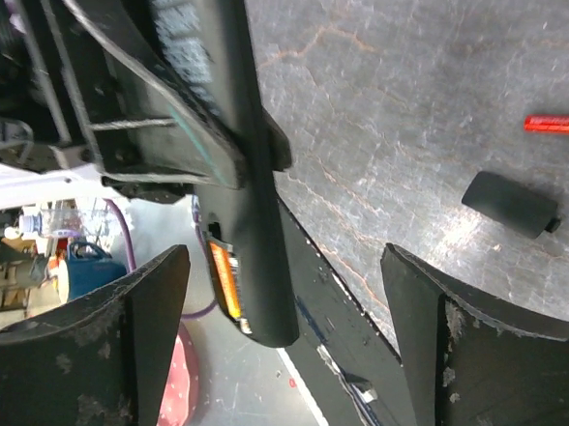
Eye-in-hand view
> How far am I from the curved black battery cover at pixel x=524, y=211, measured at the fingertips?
Around 0.179 metres to the curved black battery cover at pixel x=524, y=211.
